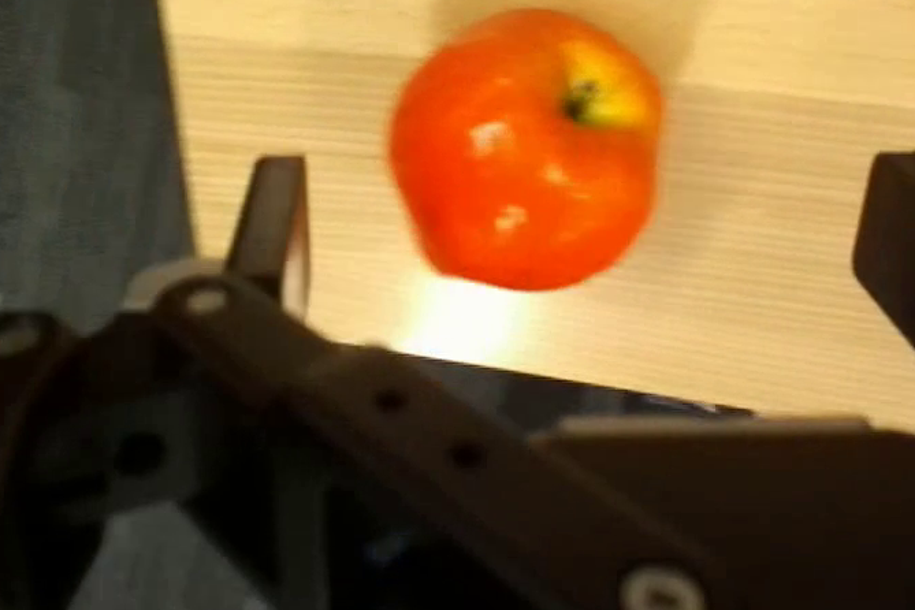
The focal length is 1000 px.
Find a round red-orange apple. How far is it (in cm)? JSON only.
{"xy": [527, 153], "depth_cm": 25.3}
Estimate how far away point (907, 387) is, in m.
0.339
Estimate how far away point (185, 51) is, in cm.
34.4
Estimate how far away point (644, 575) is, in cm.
6.8
